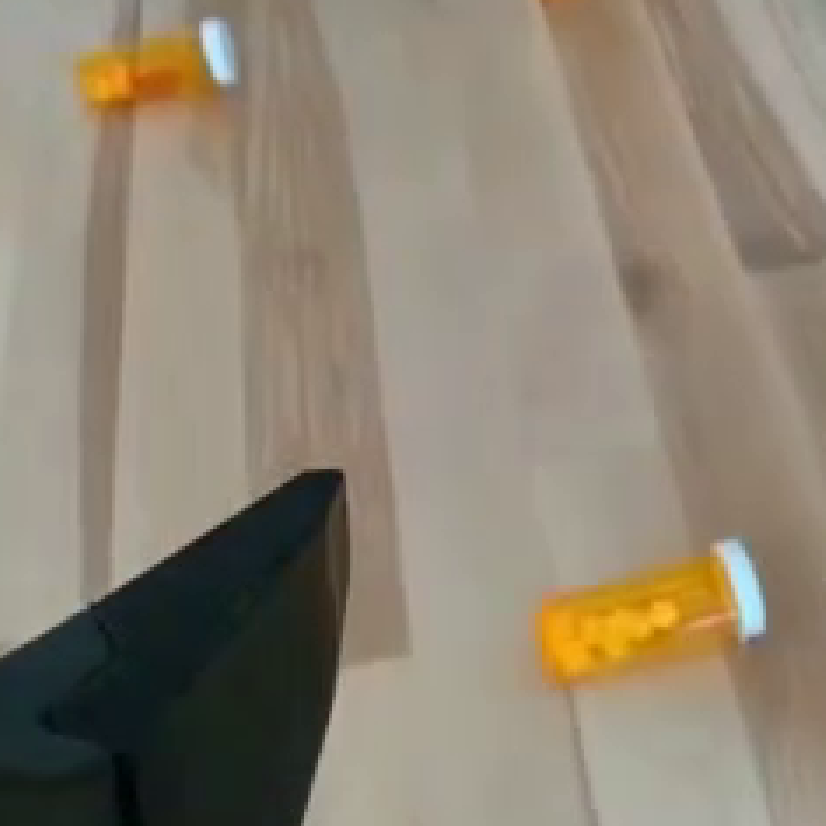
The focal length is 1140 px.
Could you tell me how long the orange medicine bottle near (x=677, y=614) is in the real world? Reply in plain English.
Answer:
Maybe 6.2 cm.
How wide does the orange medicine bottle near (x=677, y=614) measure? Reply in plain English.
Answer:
Probably around 2.4 cm.
